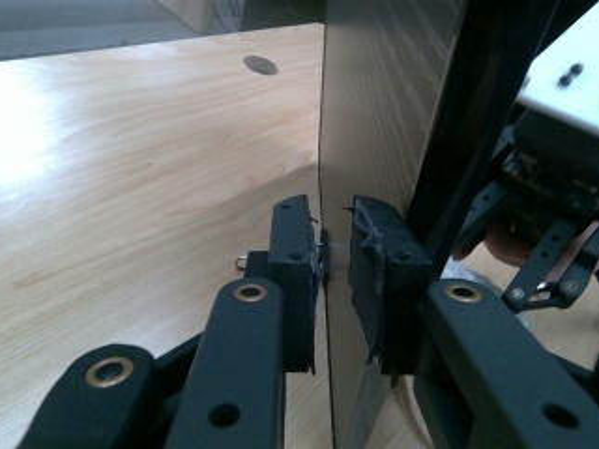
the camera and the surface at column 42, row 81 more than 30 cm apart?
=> yes
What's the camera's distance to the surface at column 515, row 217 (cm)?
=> That's 22.6 cm.
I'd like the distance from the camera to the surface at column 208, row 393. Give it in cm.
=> About 5.2 cm from the camera.
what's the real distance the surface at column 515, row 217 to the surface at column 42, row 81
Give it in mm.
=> roughly 425 mm
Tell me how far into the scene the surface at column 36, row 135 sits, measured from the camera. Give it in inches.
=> It's about 13.3 in away.
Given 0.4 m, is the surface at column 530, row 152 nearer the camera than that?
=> yes
